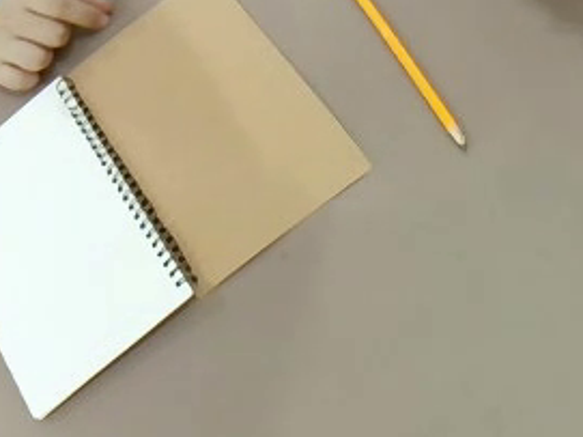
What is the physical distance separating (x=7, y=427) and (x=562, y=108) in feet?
1.414

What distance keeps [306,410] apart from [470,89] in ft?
0.755

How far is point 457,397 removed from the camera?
1.452ft

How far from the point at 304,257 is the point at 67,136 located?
0.200 meters

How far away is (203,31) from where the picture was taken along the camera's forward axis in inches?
21.77

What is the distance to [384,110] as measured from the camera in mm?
505

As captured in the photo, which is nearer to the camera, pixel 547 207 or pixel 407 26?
pixel 547 207

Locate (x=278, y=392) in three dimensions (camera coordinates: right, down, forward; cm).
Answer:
(-0.9, 10.6, 46.9)

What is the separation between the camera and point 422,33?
515mm

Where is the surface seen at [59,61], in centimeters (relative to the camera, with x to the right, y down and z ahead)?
(-18.0, -12.2, 58.0)

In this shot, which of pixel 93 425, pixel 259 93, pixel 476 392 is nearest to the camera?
pixel 476 392

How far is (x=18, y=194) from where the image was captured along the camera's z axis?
21.60 inches

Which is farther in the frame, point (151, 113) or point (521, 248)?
point (151, 113)

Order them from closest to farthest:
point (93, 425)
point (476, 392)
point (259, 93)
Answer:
point (476, 392)
point (93, 425)
point (259, 93)

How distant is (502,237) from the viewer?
0.463m

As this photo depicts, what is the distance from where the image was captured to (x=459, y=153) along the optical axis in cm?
48.5

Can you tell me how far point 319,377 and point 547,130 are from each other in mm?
212

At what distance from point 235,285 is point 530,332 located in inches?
7.33

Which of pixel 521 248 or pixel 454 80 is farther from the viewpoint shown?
pixel 454 80

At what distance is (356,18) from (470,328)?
0.228 meters

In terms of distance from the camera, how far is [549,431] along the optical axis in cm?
42.4

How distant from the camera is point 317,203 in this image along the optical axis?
49.6 centimetres

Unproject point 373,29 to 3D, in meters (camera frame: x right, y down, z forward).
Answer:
(0.055, -0.131, 0.524)
